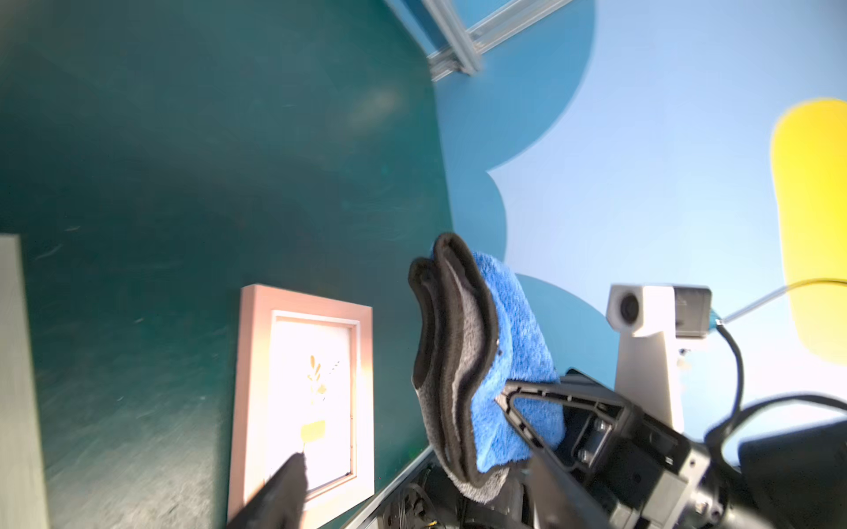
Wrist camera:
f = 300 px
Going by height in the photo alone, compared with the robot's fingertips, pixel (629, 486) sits lower.
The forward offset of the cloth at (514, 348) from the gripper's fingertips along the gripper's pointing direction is 3.5 inches.
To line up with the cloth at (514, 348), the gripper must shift right.
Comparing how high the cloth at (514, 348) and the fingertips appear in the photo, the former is higher.
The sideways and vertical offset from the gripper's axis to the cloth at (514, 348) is 2.4 inches right and 1.6 inches down.
